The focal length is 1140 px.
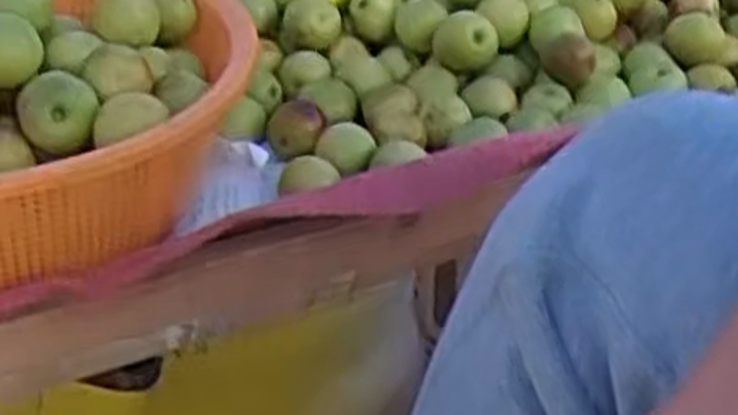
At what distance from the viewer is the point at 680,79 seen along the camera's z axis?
27.11 inches

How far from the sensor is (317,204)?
53.3 cm

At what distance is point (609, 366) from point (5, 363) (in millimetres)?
263

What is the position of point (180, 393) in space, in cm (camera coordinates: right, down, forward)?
(-10.7, 10.5, 64.8)

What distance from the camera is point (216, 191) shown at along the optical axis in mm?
596

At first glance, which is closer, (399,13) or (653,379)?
(653,379)

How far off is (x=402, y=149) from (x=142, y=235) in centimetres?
16.0

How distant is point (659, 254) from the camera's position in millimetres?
386

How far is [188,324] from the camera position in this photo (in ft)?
1.759

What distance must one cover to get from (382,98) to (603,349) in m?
0.302

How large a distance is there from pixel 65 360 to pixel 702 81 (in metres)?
0.407

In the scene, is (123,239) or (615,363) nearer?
(615,363)

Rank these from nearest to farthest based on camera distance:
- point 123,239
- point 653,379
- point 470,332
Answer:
point 653,379, point 470,332, point 123,239

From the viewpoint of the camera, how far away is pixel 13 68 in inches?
20.89

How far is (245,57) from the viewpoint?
547 millimetres

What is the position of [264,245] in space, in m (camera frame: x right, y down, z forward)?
(-0.049, 0.017, 0.528)

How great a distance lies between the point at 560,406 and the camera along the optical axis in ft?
1.300

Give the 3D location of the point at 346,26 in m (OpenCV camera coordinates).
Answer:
(-0.014, -0.114, 0.710)

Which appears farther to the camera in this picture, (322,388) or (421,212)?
(322,388)

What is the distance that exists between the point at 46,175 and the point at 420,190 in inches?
7.45

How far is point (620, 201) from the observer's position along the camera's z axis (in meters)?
0.402

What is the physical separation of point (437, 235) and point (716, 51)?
0.248m

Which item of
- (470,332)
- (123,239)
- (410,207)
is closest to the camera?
(470,332)
